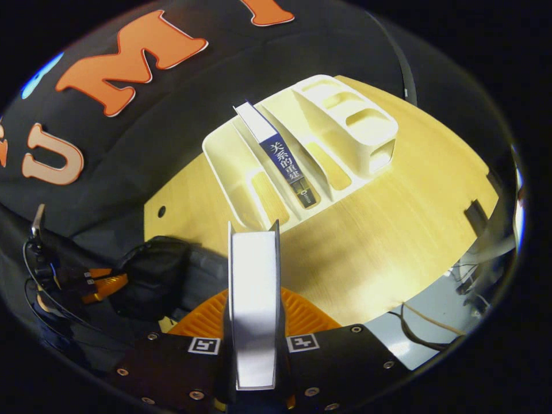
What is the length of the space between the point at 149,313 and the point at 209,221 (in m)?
0.343

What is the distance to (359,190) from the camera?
0.386 metres

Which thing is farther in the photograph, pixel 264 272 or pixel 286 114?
pixel 286 114

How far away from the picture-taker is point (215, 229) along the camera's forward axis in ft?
1.620

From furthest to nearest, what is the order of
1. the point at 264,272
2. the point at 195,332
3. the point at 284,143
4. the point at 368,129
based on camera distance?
the point at 368,129 → the point at 284,143 → the point at 264,272 → the point at 195,332

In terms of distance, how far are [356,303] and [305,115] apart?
478mm

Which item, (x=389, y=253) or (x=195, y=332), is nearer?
(x=195, y=332)

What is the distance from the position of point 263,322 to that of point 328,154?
0.445 m

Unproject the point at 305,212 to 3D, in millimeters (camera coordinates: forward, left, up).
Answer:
(419, -67, -14)

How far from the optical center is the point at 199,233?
510 millimetres

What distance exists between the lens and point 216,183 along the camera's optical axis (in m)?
0.561

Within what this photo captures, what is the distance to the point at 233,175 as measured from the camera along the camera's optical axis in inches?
17.15

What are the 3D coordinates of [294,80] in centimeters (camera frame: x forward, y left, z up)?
(49.5, -8.6, 49.4)

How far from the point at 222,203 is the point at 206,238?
127mm

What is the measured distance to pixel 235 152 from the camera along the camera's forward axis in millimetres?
426

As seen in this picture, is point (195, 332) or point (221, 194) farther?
point (221, 194)

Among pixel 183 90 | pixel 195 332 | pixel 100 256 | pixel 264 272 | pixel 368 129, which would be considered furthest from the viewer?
pixel 100 256

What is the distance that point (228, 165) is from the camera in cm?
42.9

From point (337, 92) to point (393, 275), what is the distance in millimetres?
429

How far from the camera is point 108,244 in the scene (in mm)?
576

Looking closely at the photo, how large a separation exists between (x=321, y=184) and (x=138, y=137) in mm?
560

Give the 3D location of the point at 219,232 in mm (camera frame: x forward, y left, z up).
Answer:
(484, 154, -80)

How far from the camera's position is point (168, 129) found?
46.2cm
